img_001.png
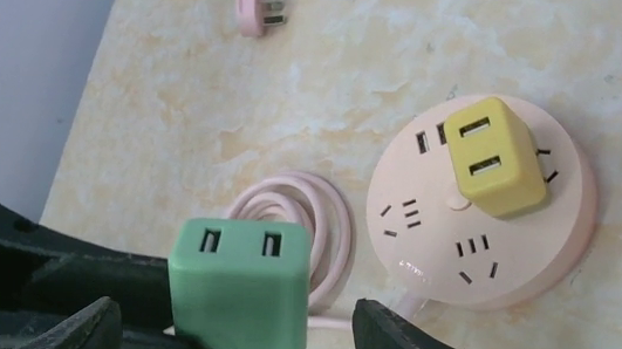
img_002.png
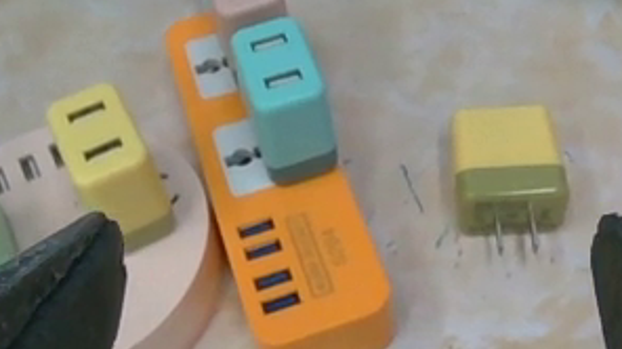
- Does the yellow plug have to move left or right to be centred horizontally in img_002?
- Left.
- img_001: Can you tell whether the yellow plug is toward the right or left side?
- Right.
